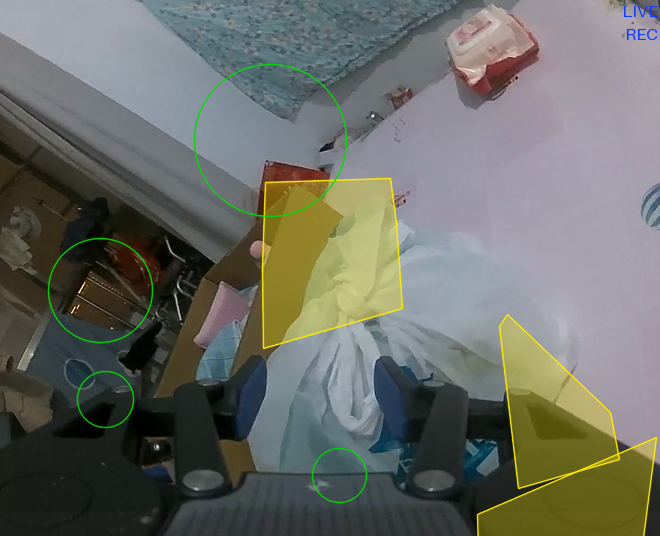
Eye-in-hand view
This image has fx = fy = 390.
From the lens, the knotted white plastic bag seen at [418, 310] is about 22.1cm away.
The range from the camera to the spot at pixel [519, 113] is 40.4cm.
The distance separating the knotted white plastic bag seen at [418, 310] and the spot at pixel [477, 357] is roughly 4.4cm.
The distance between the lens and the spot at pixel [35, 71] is 131.9cm.
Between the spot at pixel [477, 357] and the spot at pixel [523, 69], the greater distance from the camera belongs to the spot at pixel [523, 69].
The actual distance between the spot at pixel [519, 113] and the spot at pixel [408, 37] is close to 126.9cm.
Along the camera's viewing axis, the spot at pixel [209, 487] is 5.5cm out.
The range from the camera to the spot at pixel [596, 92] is 30.0cm.
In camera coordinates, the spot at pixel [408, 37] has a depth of 140.6cm.
